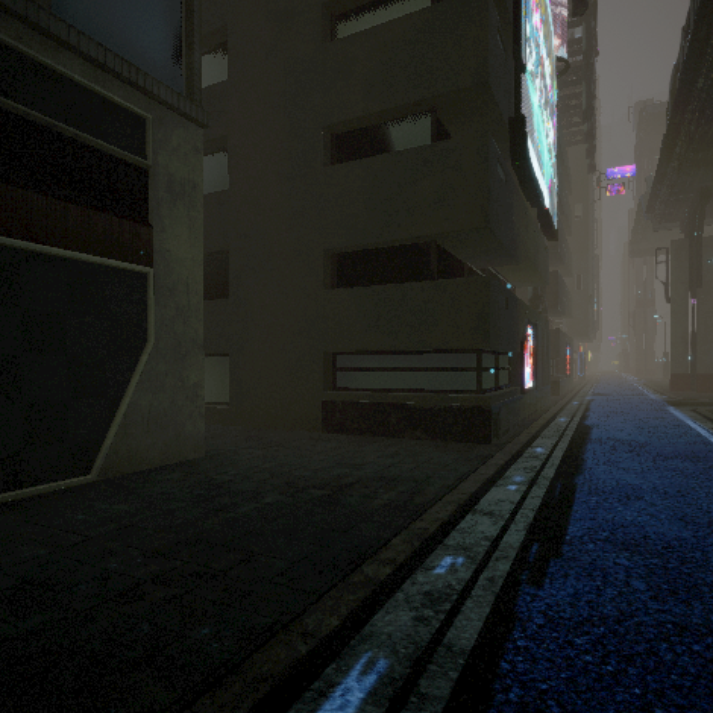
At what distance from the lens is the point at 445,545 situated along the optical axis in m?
4.65

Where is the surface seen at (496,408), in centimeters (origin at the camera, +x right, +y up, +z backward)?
(301, -114, -1050)

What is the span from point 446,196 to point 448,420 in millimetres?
4837

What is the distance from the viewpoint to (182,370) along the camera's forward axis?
8430mm

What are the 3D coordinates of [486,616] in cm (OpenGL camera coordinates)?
(88, -177, -327)

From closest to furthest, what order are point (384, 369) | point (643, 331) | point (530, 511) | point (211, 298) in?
1. point (530, 511)
2. point (384, 369)
3. point (211, 298)
4. point (643, 331)

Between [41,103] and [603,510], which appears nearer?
[603,510]

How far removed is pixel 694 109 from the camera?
1903 cm

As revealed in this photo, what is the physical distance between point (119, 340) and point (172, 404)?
143 centimetres

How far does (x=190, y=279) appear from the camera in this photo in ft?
28.3

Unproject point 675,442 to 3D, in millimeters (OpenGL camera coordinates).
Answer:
(6925, -1873, -10614)

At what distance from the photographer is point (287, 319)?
12422 mm

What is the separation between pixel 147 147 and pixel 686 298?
102 ft

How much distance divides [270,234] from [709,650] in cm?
1180

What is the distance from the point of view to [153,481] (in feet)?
22.6

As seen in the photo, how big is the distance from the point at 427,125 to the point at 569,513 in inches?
362

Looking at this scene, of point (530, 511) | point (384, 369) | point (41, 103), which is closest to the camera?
point (530, 511)

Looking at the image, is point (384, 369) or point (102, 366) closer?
point (102, 366)

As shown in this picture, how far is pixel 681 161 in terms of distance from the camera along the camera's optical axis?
2312 cm

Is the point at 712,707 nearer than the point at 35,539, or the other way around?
the point at 712,707

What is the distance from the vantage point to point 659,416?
15.8 meters

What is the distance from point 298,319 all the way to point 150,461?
5.52m

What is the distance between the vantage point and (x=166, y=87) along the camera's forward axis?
8098 mm
